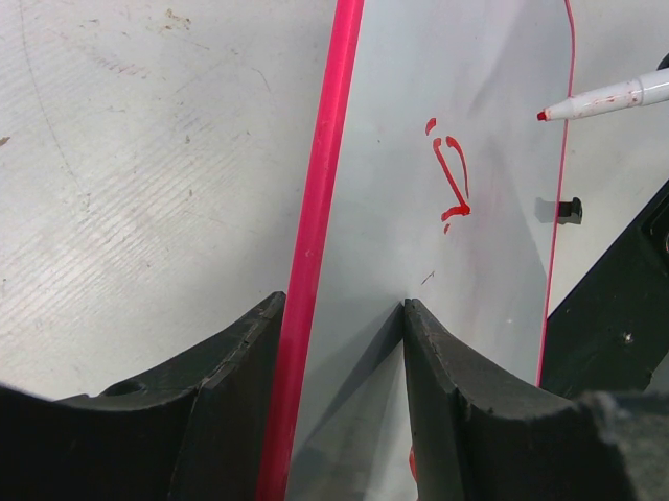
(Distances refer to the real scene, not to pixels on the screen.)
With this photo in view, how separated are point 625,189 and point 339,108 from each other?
1.289ft

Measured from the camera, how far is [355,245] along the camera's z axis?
0.133m

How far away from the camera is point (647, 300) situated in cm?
41.6

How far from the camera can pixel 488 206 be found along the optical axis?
8.62 inches

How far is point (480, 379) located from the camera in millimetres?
80

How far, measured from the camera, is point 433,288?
6.92 inches

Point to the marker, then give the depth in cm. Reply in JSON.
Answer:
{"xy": [641, 92], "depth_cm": 14.5}

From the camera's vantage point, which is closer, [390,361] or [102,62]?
[390,361]

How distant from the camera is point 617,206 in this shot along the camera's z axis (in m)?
0.403

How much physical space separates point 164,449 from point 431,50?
6.05 inches

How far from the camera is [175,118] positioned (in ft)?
0.941

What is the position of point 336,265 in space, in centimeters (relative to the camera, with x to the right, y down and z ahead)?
(0.1, 0.4, 12.6)

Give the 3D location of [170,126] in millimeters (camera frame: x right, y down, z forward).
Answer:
(-101, -77, 286)

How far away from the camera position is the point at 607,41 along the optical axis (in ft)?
1.300

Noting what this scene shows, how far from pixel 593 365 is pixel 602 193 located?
6.19 inches

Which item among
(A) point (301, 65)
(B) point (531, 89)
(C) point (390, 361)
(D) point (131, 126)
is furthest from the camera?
(A) point (301, 65)

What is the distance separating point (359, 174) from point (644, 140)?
1.344 ft

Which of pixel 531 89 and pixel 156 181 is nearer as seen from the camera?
pixel 531 89
